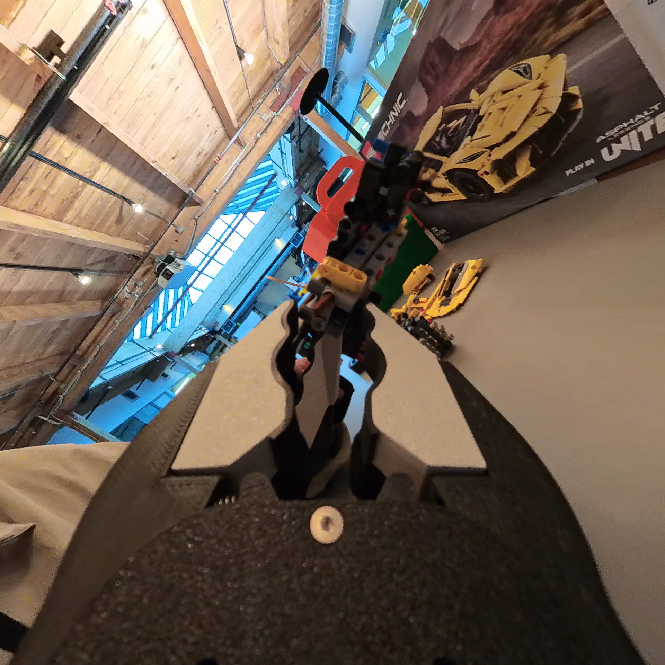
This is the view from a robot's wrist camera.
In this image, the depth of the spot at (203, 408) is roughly 7.7 cm.
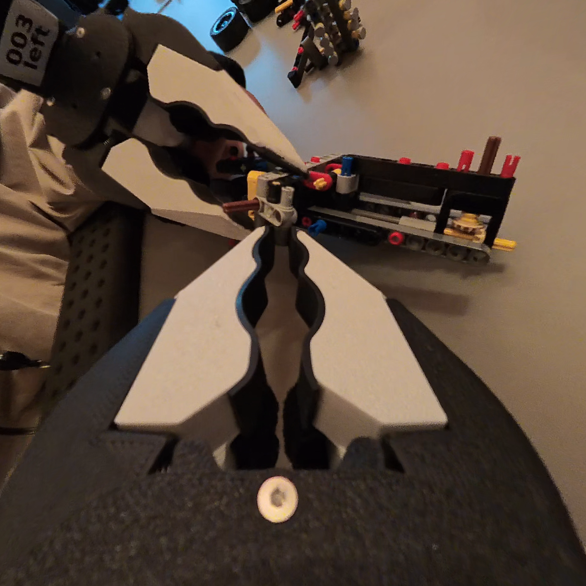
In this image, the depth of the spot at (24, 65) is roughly 16.2 cm.
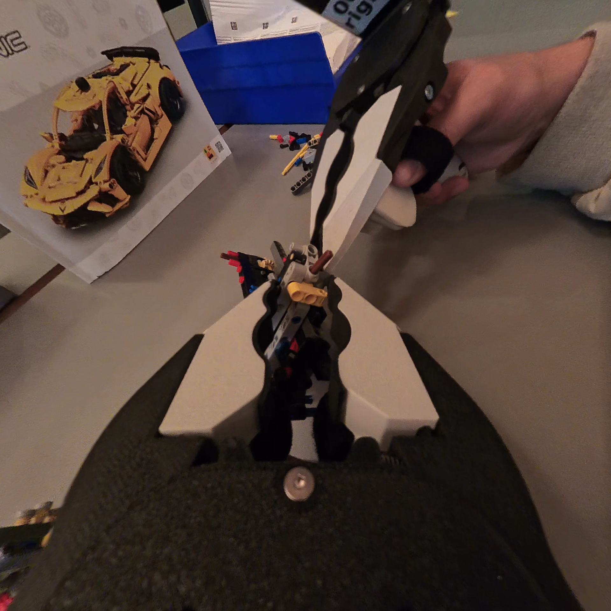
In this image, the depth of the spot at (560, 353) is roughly 16.4 cm.
